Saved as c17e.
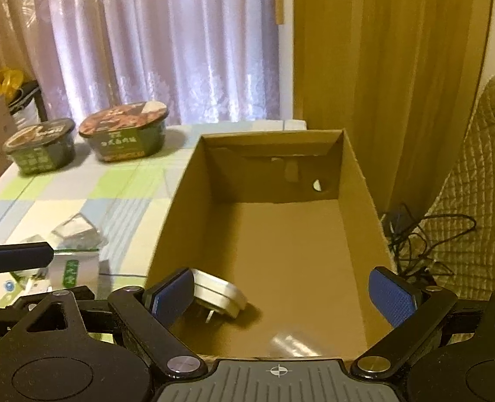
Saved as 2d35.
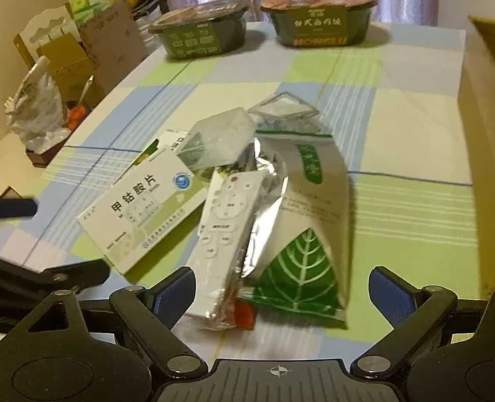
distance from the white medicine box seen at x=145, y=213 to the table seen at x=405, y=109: 13.1 inches
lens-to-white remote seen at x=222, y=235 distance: 9.9 inches
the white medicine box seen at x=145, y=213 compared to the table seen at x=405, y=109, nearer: the white medicine box
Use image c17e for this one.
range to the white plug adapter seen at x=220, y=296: 13.0 inches
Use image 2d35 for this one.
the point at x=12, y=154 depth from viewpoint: 46.3 inches
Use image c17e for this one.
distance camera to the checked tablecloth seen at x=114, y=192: 23.4 inches
